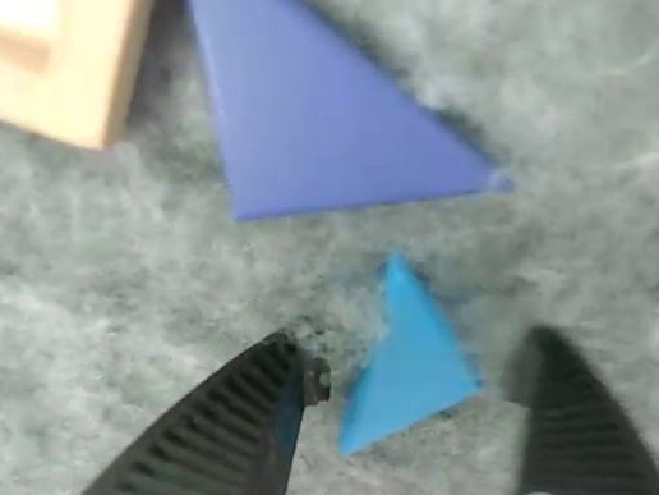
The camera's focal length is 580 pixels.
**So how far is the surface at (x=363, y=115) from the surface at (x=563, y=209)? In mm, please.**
Close to 42 mm.

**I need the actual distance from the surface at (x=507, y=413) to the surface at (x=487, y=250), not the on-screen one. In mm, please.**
roughly 39 mm

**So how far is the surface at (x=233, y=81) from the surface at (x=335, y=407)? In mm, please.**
Close to 71 mm.

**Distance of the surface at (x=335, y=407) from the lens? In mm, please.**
It's about 126 mm away.

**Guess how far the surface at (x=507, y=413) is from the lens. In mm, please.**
The camera is 124 mm from the surface at (x=507, y=413).

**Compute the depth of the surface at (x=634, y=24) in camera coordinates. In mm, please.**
91 mm from the camera.

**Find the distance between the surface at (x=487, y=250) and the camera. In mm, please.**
Maybe 108 mm.

